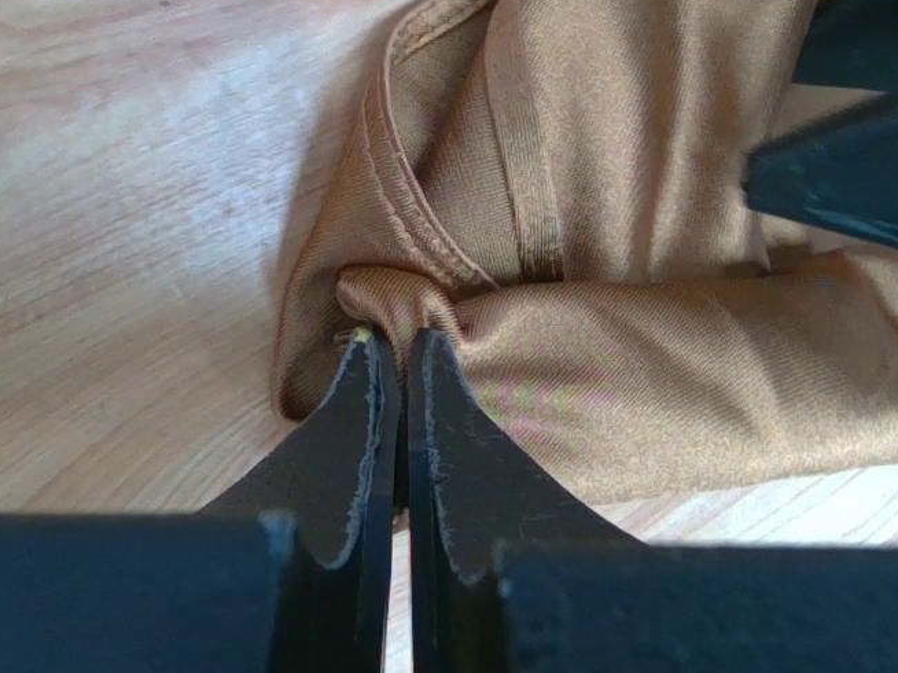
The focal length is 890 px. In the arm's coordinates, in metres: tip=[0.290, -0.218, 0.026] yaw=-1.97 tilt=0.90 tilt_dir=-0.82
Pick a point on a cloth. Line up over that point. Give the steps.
Cloth: pixel (705, 348)
Spot straight below the gripper: (358, 336)
Error right in the image: about 0.066 m
Error up in the image: about -0.004 m
Image right, in the arm's axes = (cos(yaw), sin(yaw)) = (cos(-1.97), sin(-1.97)) = (-0.389, -0.921)
Image up, in the arm's axes = (-sin(yaw), cos(yaw)) = (0.921, -0.389)
Move = error right * image right + error up * image up = 0.066 * (-0.389, -0.921) + (-0.004) * (0.921, -0.389) = (-0.029, -0.059) m
New position = tip + move = (0.290, -0.218) + (-0.029, -0.059) = (0.261, -0.277) m
Length of the move = sqrt((-0.029)^2 + (-0.059)^2) = 0.066 m
Already lined up (within 0.02 m)? 0.066 >= 0.02, so no
